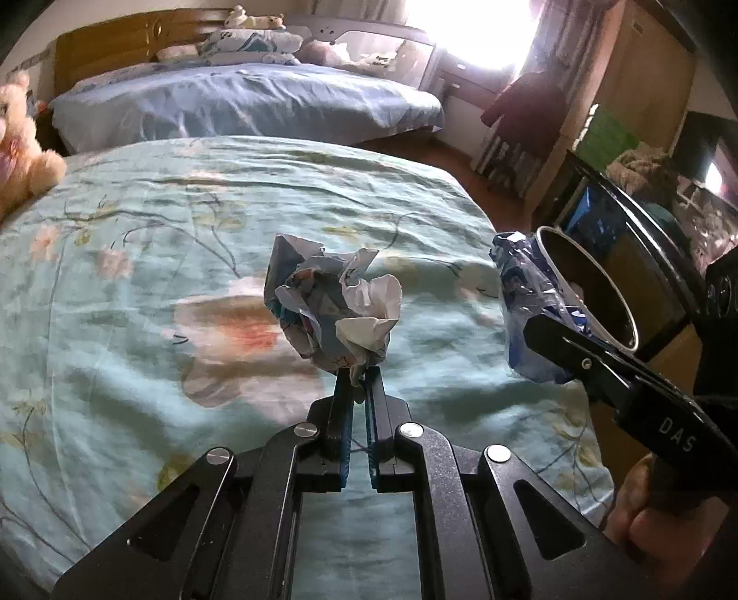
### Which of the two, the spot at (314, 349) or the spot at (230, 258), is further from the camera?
the spot at (230, 258)

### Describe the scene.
This is a bedroom with a floral-covered bed in the foreground and another bed with a wooden headboard behind it. A black gripper holds a crumpled piece of printed paper, while a second gripper on the right holds a crumpled plastic wrapper near a round container. A stuffed bear sits at the left, and bright light comes through a window at the back.

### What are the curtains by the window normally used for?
They are normally used to block light and give privacy.

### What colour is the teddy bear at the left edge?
The teddy bear is a light peach-tan colour.

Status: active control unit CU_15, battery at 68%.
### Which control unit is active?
CU_15

